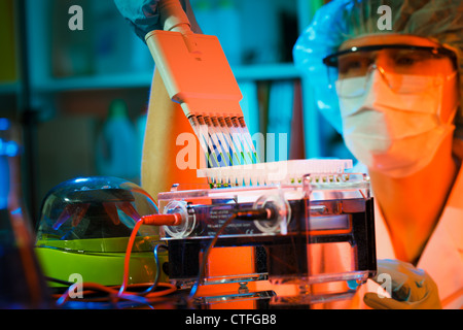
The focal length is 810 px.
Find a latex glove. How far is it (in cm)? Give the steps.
Position in the image: (404, 288)
Edge pixels: (374, 279), (438, 295)
Span in pixels = √((438 − 374)² + (295 − 279)²) = 66 px
True span ≈ 7.6 cm
Depth = focal length × true span ÷ span in pixels = 810 × 7.6 ÷ 66 = 93.3 cm
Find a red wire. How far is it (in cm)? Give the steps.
Position in the image: (127, 265)
Edge pixels: (61, 304), (178, 215)
Span in pixels = √((178 − 61)² + (304 − 215)²) = 147 px
True span ≈ 13.5 cm
Depth = focal length × true span ÷ span in pixels = 810 × 13.5 ÷ 147 = 74.4 cm
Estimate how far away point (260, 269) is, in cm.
78.3
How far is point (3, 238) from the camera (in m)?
0.62
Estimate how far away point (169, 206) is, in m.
0.76
